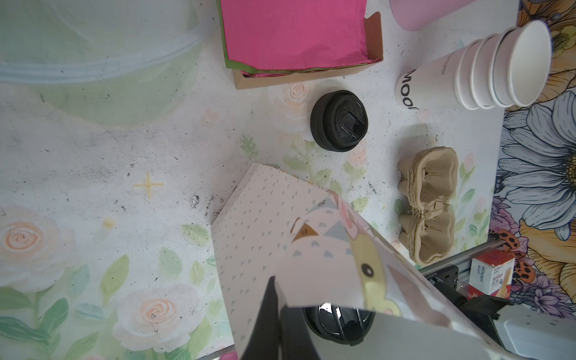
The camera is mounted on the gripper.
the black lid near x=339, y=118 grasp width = 0.091 m
